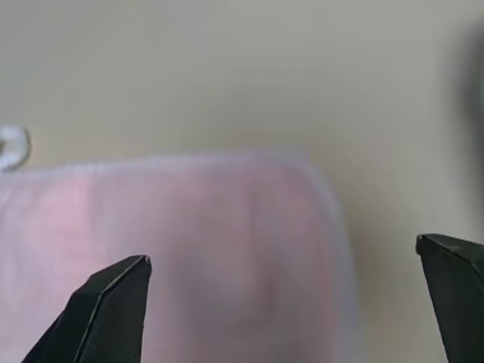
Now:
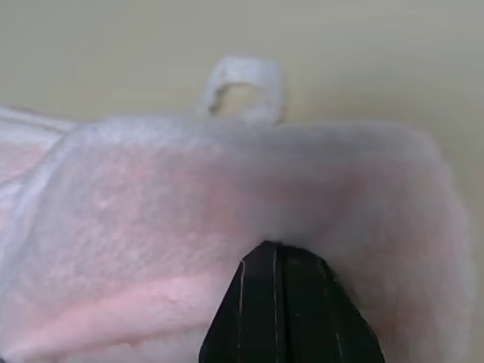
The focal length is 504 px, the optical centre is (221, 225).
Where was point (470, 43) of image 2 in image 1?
[132, 63]
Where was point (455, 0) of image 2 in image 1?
[126, 36]
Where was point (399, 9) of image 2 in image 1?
[100, 44]
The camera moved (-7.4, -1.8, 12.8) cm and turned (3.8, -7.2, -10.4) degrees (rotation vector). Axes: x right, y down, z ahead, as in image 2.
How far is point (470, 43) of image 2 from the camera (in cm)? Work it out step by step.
Same point in image 1: (132, 63)
Lens distortion: small
Corrected for the turn = (132, 63) rotated by (-3.8, 7.2, 10.4) degrees = (224, 93)
Shift in x = 224 - 470 = -246 px
Pixels from centre = 224 - 221 = 3 px
Depth = (focal length * move right - pixels from centre * move ahead) / shift = (504 * (-7.4) - 3 * 12.8) / (-246) = (-3729.6 - 38.4) / (-246) = -3768 / (-246) = 15.3 cm
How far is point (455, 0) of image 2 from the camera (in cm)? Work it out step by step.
Same point in image 1: (126, 36)
Lens distortion: small
Corrected for the turn = (126, 36) rotated by (-3.8, 7.2, 10.4) degrees = (223, 67)
Shift in x = 223 - 455 = -232 px
Pixels from centre = 223 - 221 = 2 px
Depth = (focal length * move right - pixels from centre * move ahead) / shift = (504 * (-7.4) - 2 * 12.8) / (-232) = (-3729.6 - 25.6) / (-232) = -3755.2 / (-232) = 16.2 cm
